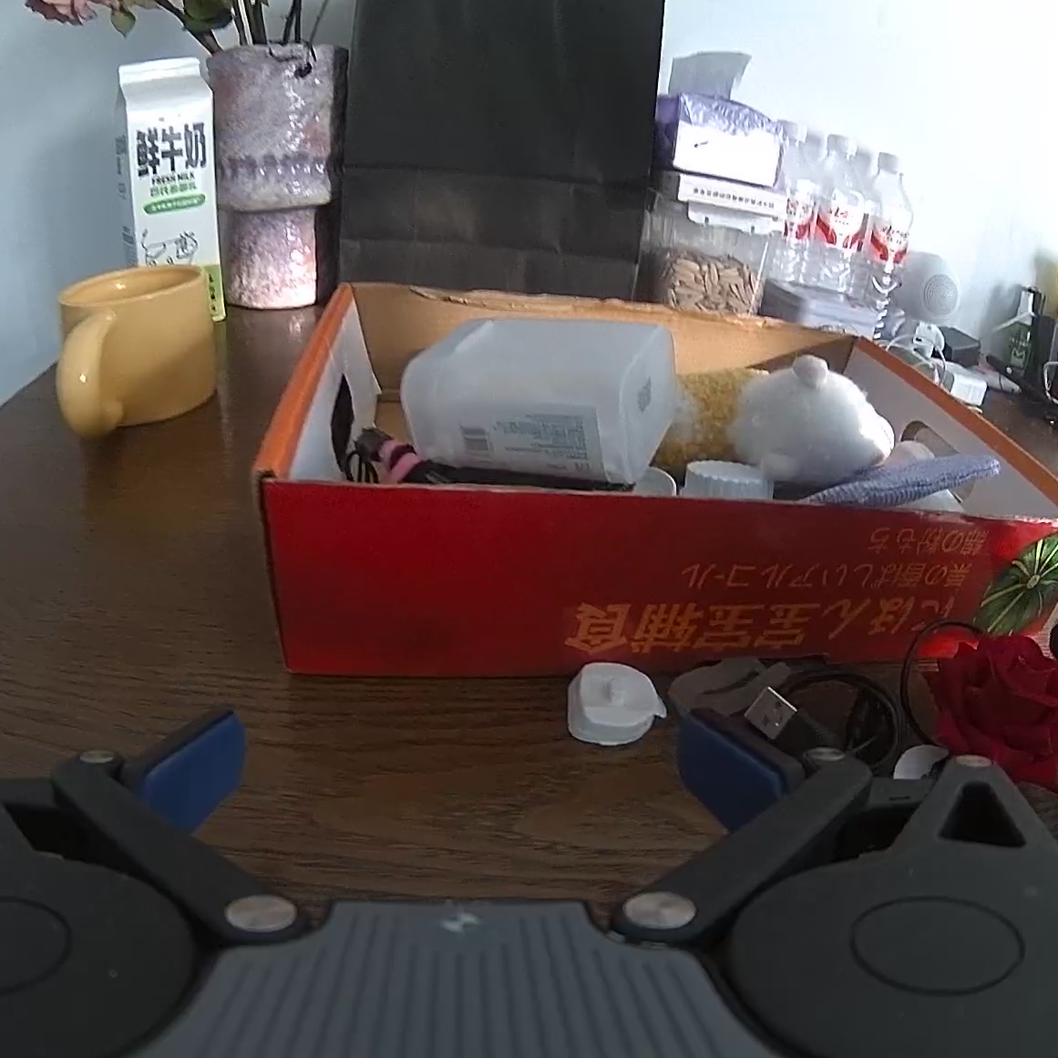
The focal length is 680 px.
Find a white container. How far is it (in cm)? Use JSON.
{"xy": [570, 397], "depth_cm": 21.2}
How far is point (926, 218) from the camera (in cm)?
57.1
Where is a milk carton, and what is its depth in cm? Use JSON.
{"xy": [165, 101], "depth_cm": 40.7}
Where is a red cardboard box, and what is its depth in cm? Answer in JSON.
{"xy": [387, 578], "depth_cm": 18.5}
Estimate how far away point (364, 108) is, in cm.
46.8
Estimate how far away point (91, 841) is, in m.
0.075
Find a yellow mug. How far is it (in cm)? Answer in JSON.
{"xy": [135, 360], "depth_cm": 33.3}
